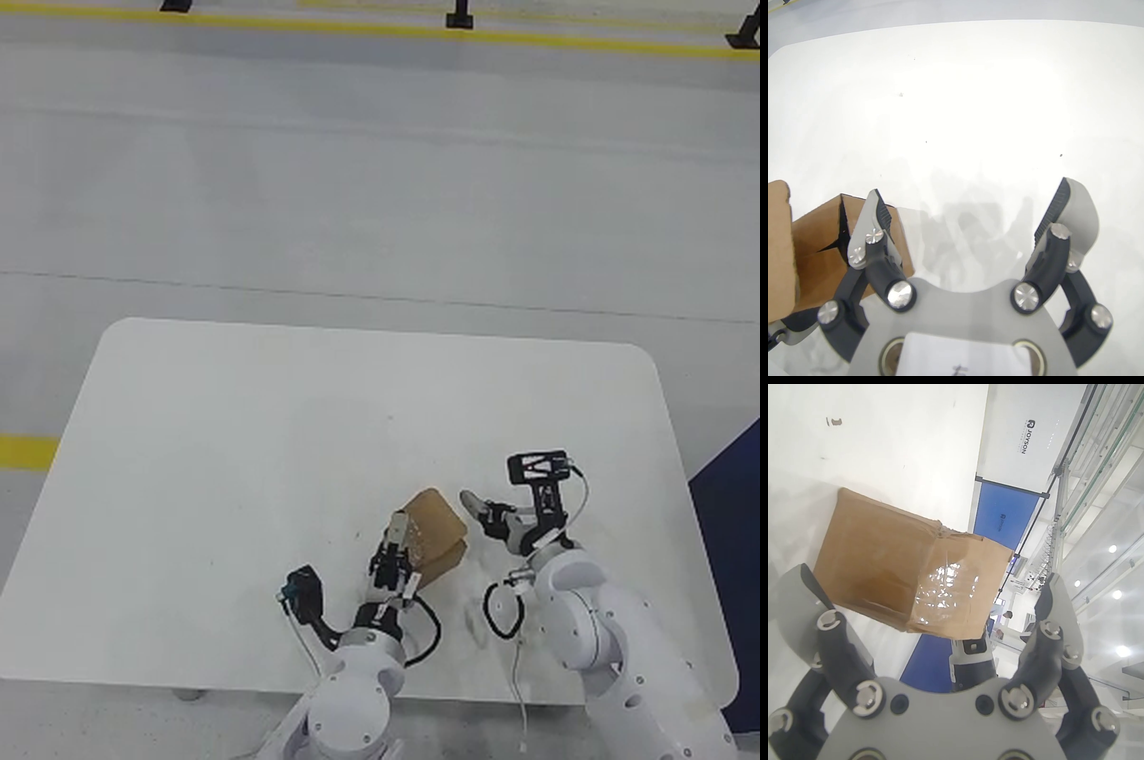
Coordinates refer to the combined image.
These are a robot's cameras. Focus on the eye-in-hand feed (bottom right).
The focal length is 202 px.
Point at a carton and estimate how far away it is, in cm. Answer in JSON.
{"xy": [880, 558], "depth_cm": 12.5}
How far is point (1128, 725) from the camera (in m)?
3.543
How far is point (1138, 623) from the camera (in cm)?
386.1
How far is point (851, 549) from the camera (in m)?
0.129
